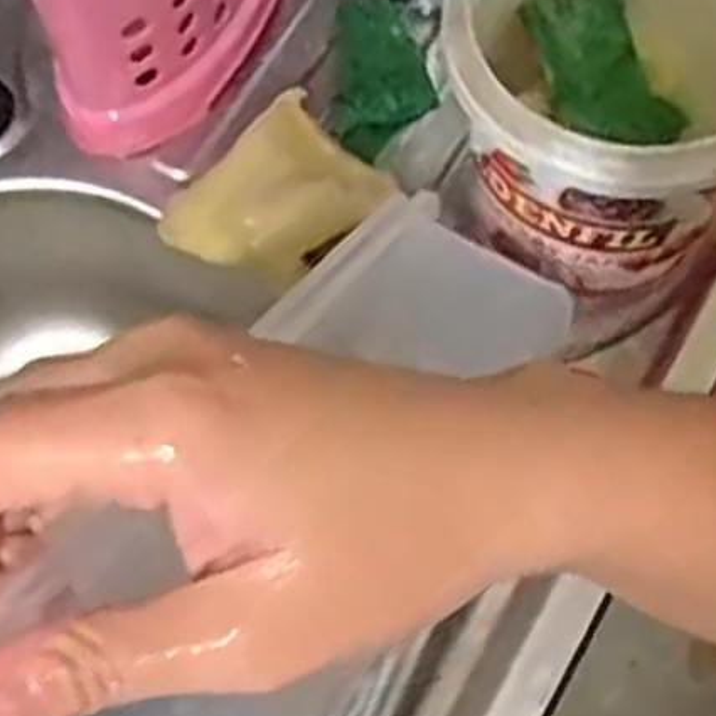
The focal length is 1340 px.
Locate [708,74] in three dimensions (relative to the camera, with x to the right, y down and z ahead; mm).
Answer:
(148, -119, 571)

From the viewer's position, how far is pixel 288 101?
1.978ft

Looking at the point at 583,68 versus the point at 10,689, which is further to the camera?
the point at 583,68

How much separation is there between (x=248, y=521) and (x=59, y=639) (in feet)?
0.127

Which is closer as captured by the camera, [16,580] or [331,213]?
[16,580]

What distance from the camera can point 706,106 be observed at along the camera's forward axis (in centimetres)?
58.3

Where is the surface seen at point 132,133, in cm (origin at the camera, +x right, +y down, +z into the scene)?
(-10.0, -9.9, 60.9)

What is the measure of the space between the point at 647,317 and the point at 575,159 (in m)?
0.127

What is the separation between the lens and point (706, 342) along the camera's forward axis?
57.6 centimetres

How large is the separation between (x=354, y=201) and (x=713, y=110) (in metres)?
0.160

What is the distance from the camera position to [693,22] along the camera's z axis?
555mm

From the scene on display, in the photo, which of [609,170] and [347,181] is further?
[347,181]

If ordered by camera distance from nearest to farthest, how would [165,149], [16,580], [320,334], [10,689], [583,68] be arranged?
[10,689] → [16,580] → [320,334] → [583,68] → [165,149]

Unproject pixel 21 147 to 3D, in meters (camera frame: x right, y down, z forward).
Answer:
(-0.151, -0.094, 0.615)

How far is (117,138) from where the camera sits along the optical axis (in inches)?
24.02

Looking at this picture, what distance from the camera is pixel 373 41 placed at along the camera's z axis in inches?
24.67

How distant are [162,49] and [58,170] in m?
0.083

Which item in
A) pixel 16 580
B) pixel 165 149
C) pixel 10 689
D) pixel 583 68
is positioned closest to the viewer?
pixel 10 689

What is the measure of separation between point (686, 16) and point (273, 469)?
38.3 cm

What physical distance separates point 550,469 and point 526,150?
0.747 ft

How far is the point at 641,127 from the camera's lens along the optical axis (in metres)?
0.557

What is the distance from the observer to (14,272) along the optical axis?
69.7 centimetres

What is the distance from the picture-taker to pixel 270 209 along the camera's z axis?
0.578m
